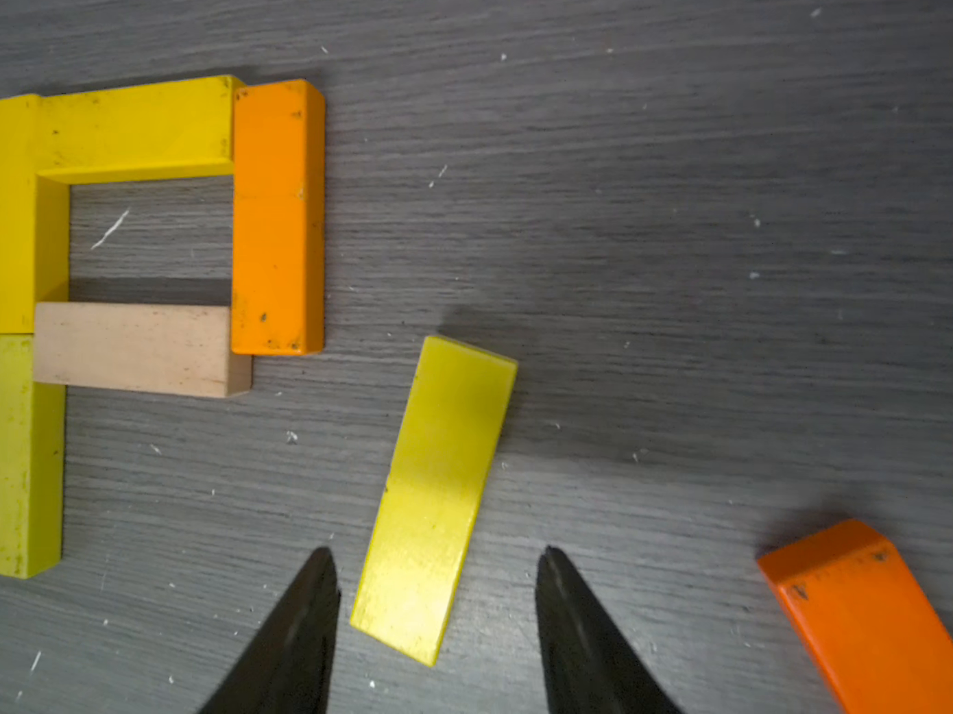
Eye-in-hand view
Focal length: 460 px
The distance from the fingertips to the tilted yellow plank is 4.3 cm.
